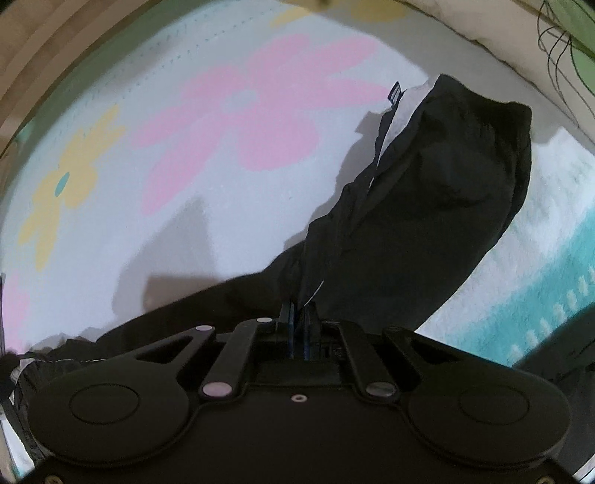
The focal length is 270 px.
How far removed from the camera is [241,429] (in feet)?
0.146

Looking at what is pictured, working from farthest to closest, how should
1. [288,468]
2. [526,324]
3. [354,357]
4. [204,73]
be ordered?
[204,73], [526,324], [354,357], [288,468]

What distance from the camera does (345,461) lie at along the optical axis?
0.121 ft

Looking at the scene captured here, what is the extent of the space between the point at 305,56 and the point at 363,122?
0.423 ft

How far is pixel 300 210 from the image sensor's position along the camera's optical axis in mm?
195

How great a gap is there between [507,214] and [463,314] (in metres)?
0.071

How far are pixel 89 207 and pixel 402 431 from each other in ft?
1.239

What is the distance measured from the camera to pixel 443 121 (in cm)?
15.5

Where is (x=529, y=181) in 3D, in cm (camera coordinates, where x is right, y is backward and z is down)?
(17.4, -15.5, -4.8)

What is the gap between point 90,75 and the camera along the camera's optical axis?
1.601 ft

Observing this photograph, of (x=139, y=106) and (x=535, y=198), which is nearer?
(x=535, y=198)

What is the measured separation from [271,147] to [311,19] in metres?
0.240

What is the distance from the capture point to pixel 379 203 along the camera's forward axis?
6.13 inches

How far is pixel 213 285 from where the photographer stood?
187 millimetres

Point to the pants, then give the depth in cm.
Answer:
(428, 209), 14.9 cm

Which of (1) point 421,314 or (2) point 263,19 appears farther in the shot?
(2) point 263,19

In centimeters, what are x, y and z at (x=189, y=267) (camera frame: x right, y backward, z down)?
(-8.6, -20.4, 1.8)

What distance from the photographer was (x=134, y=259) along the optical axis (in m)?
0.223
